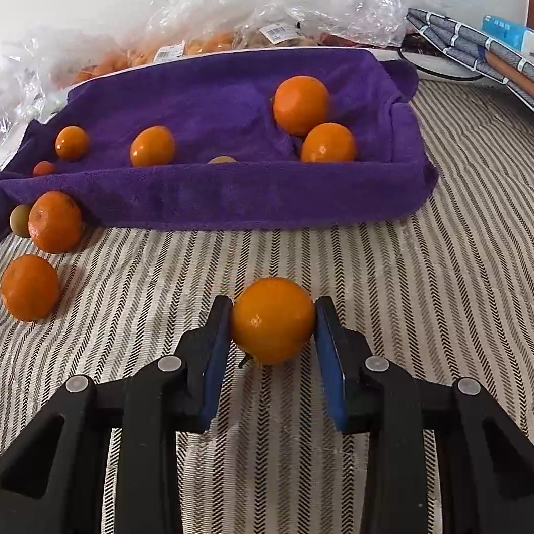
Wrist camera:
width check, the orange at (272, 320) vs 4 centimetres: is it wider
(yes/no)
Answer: No.
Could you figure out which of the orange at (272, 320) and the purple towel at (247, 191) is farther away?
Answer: The purple towel.
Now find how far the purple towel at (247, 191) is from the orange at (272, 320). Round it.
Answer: 7 centimetres.
